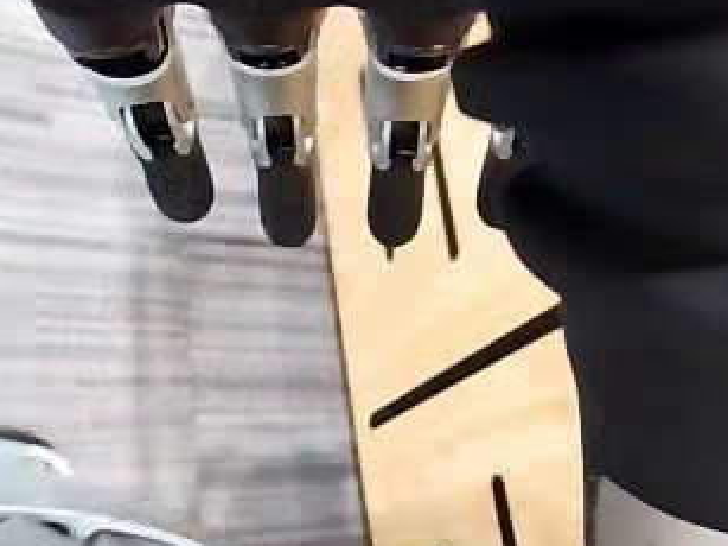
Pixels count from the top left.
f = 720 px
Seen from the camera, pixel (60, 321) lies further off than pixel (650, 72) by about 60.2 centimetres.
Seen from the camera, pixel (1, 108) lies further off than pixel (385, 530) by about 10.5 centimetres.
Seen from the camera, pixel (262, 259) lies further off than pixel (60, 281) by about 10.5 centimetres.
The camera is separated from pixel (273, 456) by 69.1 centimetres.
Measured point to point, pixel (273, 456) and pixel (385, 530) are 14.6 centimetres apart.
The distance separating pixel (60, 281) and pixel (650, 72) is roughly 68.5 centimetres.
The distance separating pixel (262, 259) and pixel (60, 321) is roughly 21.4 centimetres.
